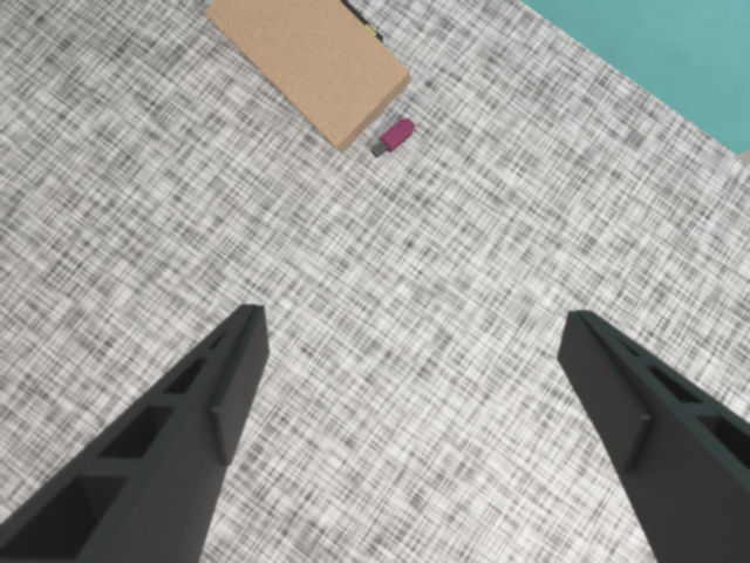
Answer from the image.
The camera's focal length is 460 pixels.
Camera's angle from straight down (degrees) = 8
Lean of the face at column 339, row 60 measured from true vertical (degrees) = 76
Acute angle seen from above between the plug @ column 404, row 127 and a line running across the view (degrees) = 42
